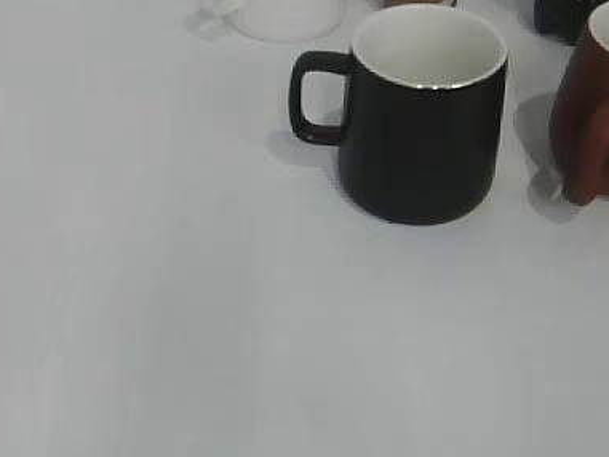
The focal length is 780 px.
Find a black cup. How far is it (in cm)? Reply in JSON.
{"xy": [413, 107], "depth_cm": 38.4}
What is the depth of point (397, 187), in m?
0.416
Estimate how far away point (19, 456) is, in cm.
32.4
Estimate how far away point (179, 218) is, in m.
0.427
